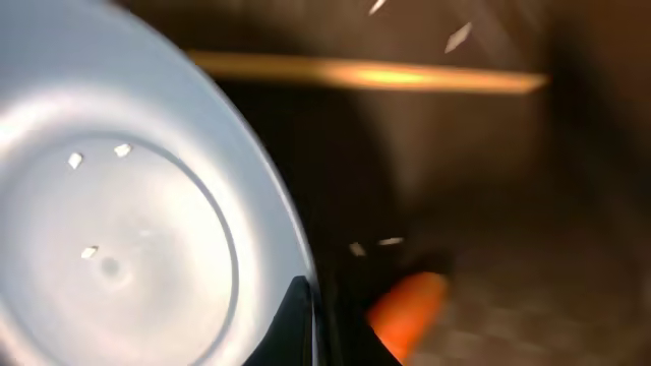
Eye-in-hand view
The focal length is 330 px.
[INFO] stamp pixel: No stamp in view
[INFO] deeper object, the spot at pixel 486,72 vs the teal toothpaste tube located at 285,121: Can't see any teal toothpaste tube
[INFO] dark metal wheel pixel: Not visible
